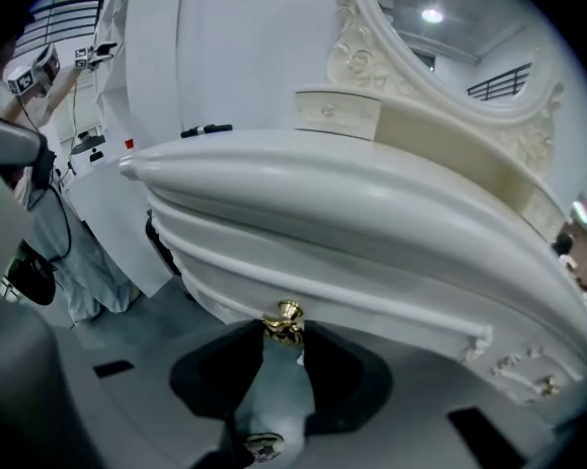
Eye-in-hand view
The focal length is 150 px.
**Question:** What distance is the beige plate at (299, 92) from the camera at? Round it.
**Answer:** There isn't a beige plate in this view.

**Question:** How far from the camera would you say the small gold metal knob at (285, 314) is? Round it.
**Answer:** About 10 cm from the camera.

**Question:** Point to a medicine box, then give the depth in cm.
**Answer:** I don't see the medicine box anywhere in the frame.

